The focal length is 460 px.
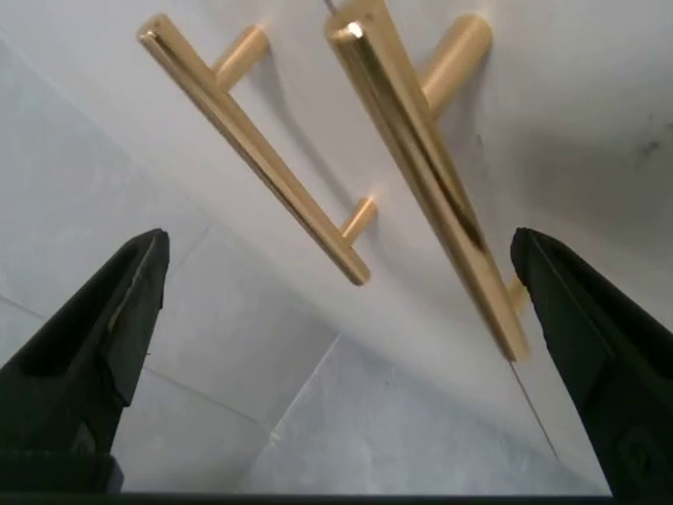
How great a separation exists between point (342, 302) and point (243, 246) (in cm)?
17.3

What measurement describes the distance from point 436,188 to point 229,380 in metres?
0.699

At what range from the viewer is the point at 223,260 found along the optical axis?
2.140 ft

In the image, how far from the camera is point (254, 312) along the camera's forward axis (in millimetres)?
726

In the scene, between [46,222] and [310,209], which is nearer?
[310,209]

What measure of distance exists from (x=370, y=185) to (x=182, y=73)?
9.4 centimetres

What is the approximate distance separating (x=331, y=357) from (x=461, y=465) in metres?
0.302

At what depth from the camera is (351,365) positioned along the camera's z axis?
861 millimetres

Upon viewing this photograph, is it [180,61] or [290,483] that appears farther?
[290,483]

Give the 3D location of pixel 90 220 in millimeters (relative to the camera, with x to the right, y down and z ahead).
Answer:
(-282, -36, 506)

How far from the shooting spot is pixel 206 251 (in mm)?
626

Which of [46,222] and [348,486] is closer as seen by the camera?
[46,222]

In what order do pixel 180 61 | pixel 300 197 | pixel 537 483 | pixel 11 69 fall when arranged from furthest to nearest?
pixel 537 483 → pixel 11 69 → pixel 300 197 → pixel 180 61

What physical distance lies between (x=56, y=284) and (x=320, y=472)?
0.528 metres

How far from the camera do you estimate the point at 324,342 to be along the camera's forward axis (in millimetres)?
870

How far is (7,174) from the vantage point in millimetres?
433

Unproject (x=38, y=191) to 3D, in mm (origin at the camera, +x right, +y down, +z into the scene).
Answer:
(-312, -64, 458)

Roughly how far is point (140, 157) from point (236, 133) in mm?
416

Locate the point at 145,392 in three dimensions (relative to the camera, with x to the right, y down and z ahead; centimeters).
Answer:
(-27.2, 19.8, 63.3)

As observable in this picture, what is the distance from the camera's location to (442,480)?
0.687 m

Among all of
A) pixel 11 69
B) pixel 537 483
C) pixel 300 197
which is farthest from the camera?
pixel 537 483

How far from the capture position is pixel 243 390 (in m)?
0.765

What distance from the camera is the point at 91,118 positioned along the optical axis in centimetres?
47.0
